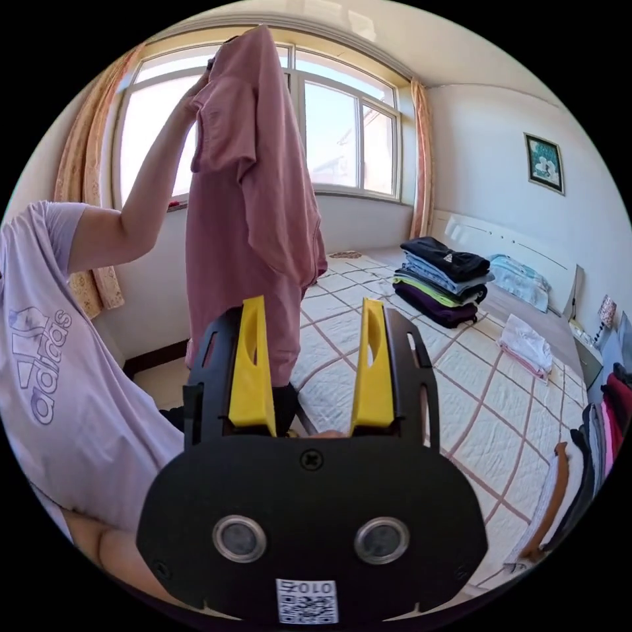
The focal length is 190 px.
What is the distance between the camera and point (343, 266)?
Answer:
121.8cm
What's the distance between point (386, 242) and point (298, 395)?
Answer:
181.1cm
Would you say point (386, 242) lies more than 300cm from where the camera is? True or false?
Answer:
false
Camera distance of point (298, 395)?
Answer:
48.8cm
